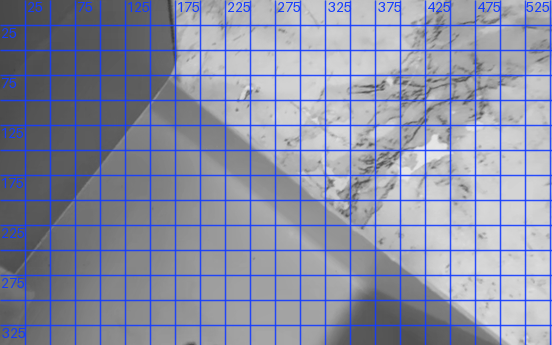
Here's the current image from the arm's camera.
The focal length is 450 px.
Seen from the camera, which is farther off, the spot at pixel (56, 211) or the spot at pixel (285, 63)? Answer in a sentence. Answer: Between the spot at pixel (56, 211) and the spot at pixel (285, 63), the more distant from the lens is the spot at pixel (285, 63).
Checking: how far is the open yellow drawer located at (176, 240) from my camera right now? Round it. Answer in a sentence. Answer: The range from the camera to the open yellow drawer located at (176, 240) is 9 inches.
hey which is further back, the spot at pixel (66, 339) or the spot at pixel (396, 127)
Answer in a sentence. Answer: Checking the spot at pixel (66, 339) against the spot at pixel (396, 127), the farther from the camera turns out to be the spot at pixel (396, 127).
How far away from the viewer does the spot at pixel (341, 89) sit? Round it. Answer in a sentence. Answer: The range from the camera to the spot at pixel (341, 89) is 10 inches.
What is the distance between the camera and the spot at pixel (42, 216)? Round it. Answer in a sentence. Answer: The range from the camera to the spot at pixel (42, 216) is 5 inches.
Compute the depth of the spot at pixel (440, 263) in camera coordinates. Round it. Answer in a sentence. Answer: The range from the camera to the spot at pixel (440, 263) is 10 inches.
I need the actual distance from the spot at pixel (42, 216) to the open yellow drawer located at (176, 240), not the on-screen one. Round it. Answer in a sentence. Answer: distance from the spot at pixel (42, 216) to the open yellow drawer located at (176, 240) is roughly 4 inches
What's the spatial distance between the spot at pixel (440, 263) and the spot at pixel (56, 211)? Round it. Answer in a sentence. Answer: In the real scene, the spot at pixel (440, 263) and the spot at pixel (56, 211) are separated by 7 inches, point to point.
